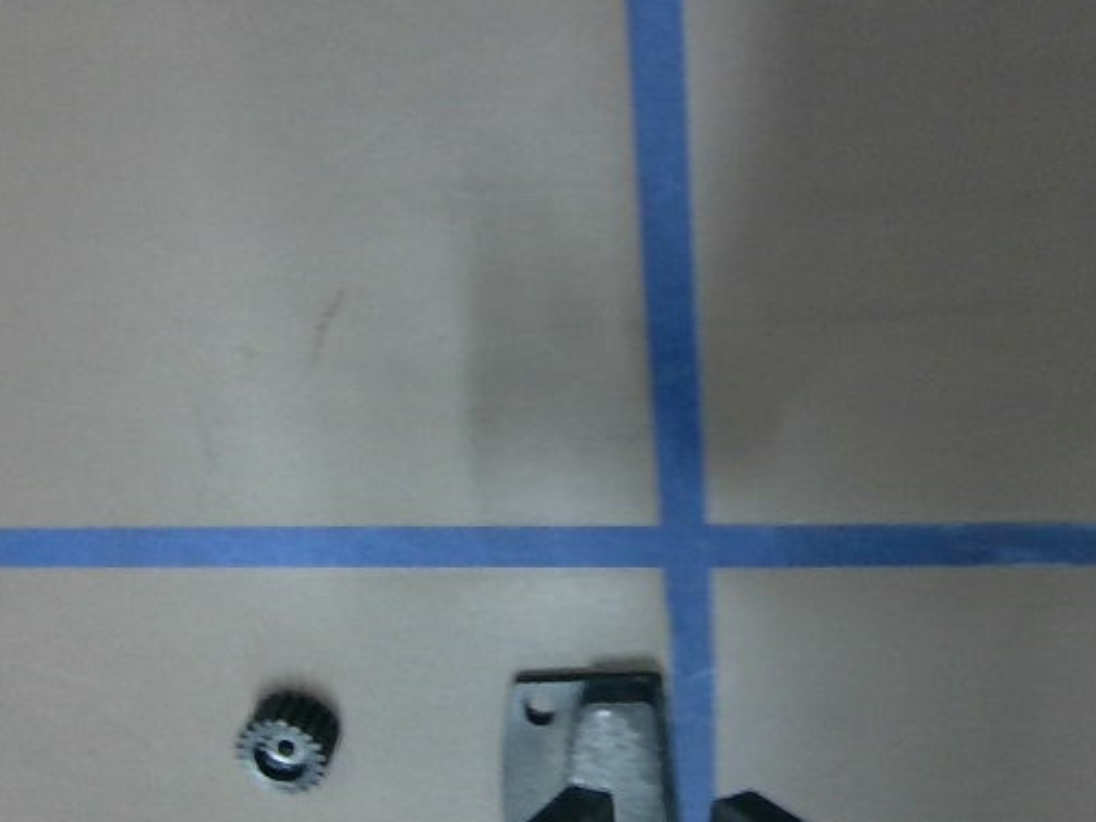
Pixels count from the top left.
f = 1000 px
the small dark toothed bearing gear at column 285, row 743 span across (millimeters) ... 21
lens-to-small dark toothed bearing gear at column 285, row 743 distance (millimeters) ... 237
